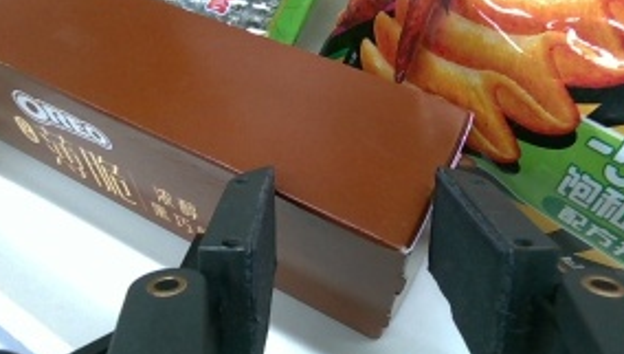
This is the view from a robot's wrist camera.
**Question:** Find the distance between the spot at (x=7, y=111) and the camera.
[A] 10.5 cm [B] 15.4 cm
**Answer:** [B] 15.4 cm

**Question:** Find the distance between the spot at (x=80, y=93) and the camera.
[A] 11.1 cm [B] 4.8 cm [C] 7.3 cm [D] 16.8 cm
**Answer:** [A] 11.1 cm

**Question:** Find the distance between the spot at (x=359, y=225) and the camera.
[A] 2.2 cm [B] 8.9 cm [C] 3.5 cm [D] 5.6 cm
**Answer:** [B] 8.9 cm

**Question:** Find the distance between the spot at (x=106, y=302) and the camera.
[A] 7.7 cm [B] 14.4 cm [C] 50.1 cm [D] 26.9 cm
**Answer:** [B] 14.4 cm

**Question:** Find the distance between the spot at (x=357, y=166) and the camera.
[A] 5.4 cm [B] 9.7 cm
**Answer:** [B] 9.7 cm

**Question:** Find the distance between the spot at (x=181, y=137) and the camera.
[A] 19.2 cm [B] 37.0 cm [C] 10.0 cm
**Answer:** [C] 10.0 cm

